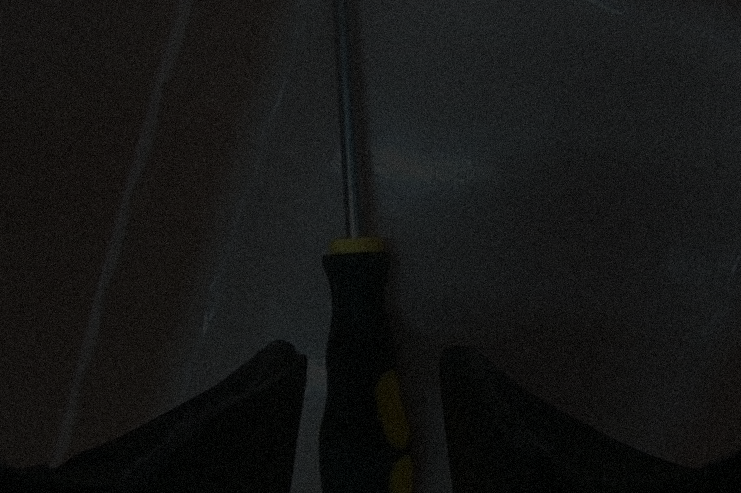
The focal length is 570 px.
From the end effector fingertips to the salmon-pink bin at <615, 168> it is 0.089 meters.
